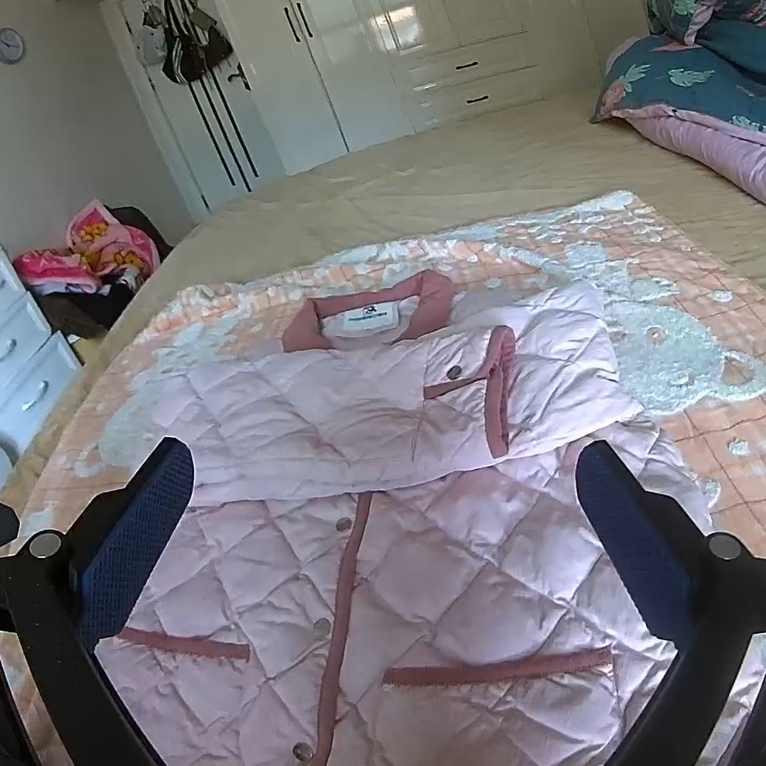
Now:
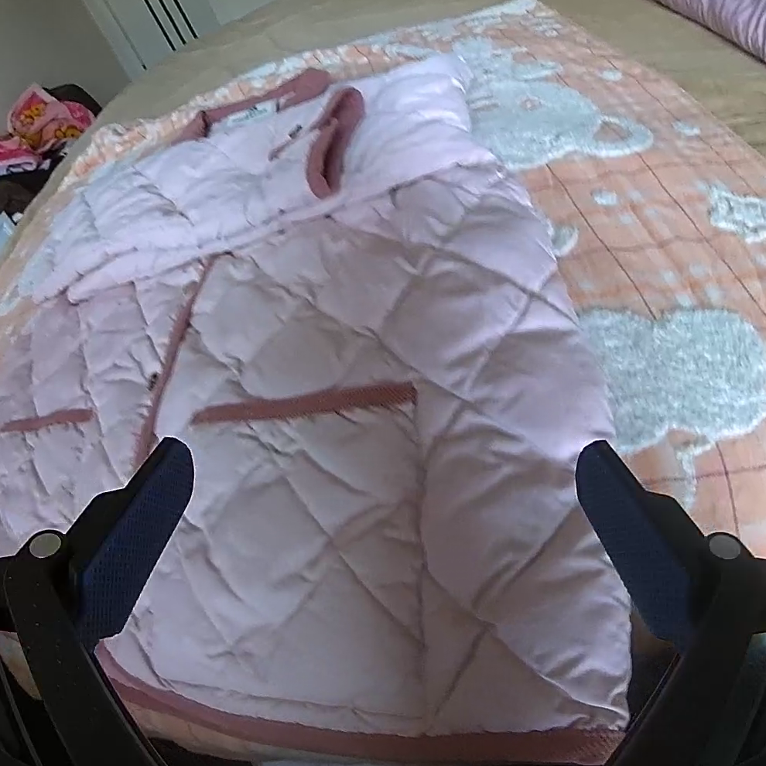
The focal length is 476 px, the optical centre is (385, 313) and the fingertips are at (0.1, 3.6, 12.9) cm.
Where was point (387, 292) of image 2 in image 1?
[576, 564]
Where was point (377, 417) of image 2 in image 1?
[584, 680]
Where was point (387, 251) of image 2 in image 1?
[569, 520]
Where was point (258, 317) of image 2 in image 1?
[442, 579]
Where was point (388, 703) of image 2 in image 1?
out of view
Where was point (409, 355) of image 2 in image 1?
[606, 625]
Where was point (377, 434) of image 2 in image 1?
[586, 694]
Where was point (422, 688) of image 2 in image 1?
out of view
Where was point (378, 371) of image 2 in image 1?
[578, 639]
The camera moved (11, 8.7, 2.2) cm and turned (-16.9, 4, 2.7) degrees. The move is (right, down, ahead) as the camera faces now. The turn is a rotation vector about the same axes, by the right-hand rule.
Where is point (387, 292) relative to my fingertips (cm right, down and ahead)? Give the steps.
In image 1: (576, 564)
Lens distortion: too large to triangulate
Estimated depth ≈ 28.3 cm
Right of the camera = (x − centre x) × depth / focal length = (387 − 385) × 28.3 / 476 = 0.1 cm
Down from the camera = (y − centre y) × depth / focal length = (292 − 313) × 28.3 / 476 = -1.2 cm
From the fingertips = (right, down, depth) − fingertips = (0.1, -1.2, 28.3) − (0.1, 3.6, 12.9) = (0.0, -4.8, 15.4) cm
If I closed now, would that point be between the fingertips? no
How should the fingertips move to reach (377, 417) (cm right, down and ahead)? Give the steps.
In image 1: (584, 680)
Lens distortion: too large to triangulate
Estimated depth ≈ 23.1 cm
Right of the camera = (x − centre x) × depth / focal length = (377 − 385) × 23.1 / 476 = -0.4 cm
Down from the camera = (y − centre y) × depth / focal length = (417 − 313) × 23.1 / 476 = 5.0 cm
From the fingertips = (right, down, depth) − fingertips = (-0.4, 5.0, 23.1) − (0.1, 3.6, 12.9) = (-0.5, 1.4, 10.2) cm
If I closed now, would that point be between the fingertips? no
